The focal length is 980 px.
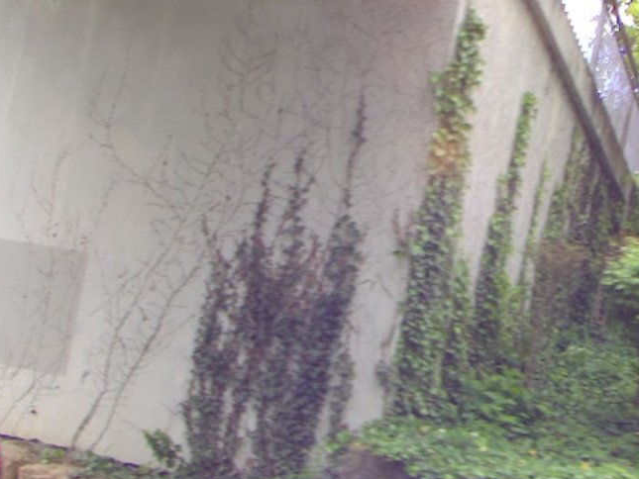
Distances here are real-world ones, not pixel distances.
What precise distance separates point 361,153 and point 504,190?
1.82 m

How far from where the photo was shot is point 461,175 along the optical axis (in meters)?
8.27

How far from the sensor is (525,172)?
387 inches

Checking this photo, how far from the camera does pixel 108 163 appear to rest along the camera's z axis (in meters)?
9.41

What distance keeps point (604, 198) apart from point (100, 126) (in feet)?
20.6

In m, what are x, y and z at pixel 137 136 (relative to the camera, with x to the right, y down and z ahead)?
(-1.62, -0.88, 9.33)

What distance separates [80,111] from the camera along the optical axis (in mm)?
9702

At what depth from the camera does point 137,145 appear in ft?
30.3

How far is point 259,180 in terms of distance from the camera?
8567mm

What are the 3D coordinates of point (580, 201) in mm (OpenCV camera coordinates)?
(3074, -437, 11422)

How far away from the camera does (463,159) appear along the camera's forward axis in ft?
27.3

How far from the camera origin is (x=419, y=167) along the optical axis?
25.8 feet

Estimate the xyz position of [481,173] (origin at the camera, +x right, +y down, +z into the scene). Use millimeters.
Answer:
(1464, -564, 8798)

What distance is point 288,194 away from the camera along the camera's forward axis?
8.38 m

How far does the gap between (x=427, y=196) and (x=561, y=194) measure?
352 centimetres
